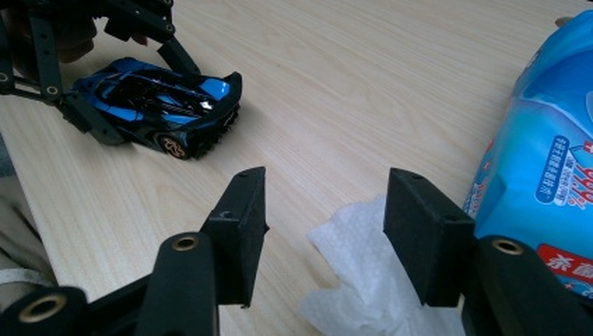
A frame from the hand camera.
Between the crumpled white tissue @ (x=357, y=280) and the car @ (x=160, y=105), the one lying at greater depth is the car.
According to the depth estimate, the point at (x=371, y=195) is 19.3cm from the camera.
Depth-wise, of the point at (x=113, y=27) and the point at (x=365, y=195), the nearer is the point at (x=365, y=195).
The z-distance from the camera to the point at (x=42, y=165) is 21.1cm.
